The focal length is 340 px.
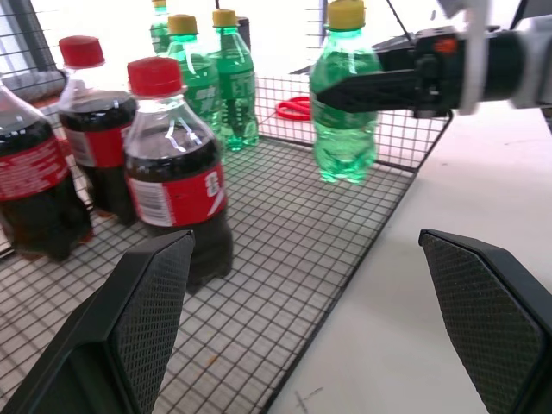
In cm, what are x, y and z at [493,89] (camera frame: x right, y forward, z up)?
(14.9, 23.1, 8.2)

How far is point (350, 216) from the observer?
1.069 feet

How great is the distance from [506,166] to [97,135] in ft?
1.396

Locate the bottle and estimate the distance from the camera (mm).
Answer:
(343, 139), 309 mm

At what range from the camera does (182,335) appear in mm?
224

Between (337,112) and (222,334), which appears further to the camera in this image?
(337,112)

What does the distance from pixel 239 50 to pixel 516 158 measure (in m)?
0.354

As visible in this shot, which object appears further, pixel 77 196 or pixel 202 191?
pixel 77 196

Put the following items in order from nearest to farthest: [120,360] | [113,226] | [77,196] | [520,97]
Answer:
[120,360]
[520,97]
[77,196]
[113,226]

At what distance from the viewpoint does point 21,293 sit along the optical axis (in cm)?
25.7

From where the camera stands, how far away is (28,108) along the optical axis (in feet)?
0.757

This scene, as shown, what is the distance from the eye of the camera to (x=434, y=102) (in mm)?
238

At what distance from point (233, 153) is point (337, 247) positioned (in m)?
0.214

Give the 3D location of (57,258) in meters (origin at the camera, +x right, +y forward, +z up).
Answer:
(-0.175, 0.272, -0.039)

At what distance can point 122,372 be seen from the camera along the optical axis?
0.200 ft

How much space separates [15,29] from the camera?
71.9cm

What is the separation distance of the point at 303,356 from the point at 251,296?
0.060 m

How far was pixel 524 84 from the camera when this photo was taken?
0.225 meters
